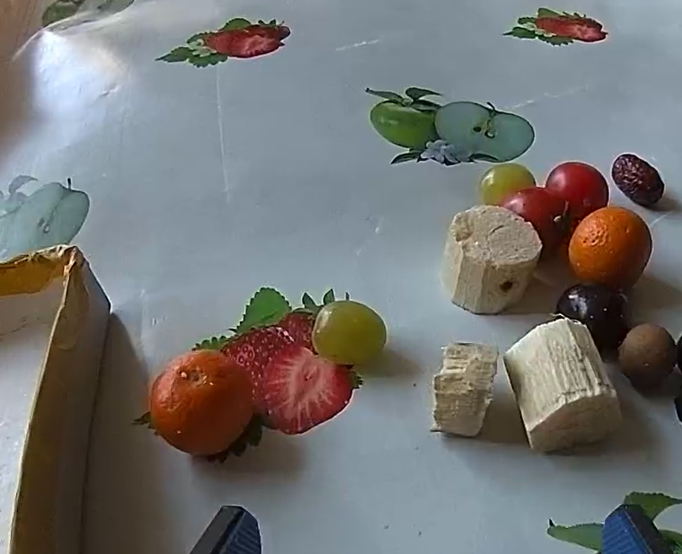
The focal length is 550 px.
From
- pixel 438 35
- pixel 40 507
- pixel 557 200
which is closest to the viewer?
pixel 40 507

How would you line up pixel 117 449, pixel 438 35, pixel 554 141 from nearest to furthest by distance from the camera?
pixel 117 449 < pixel 554 141 < pixel 438 35

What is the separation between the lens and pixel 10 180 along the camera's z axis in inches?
12.34

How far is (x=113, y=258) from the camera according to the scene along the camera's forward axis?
0.865 feet

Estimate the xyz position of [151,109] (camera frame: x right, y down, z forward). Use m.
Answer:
(-0.122, -0.109, 0.328)

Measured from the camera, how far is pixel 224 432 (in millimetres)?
173

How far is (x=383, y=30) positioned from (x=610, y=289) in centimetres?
28.2

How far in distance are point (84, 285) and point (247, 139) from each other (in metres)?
0.128

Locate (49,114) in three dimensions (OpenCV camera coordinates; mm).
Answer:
(-210, -122, 345)

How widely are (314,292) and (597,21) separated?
0.366 metres

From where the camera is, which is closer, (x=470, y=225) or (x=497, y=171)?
(x=470, y=225)

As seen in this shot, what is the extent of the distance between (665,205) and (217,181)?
22.8cm

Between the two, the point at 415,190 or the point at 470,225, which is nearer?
the point at 470,225

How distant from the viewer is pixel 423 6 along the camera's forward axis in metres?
0.417

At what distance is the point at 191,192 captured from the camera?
0.282m

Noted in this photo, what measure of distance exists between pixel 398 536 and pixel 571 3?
0.481 meters

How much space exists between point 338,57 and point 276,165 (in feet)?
0.387

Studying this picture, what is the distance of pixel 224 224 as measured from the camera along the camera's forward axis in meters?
0.267

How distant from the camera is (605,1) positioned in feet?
1.442

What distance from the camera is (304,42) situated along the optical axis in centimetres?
36.9

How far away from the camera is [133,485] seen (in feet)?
0.590

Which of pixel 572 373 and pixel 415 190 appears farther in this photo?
pixel 415 190

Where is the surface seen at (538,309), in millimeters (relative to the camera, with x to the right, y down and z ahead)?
(78, 12, 210)
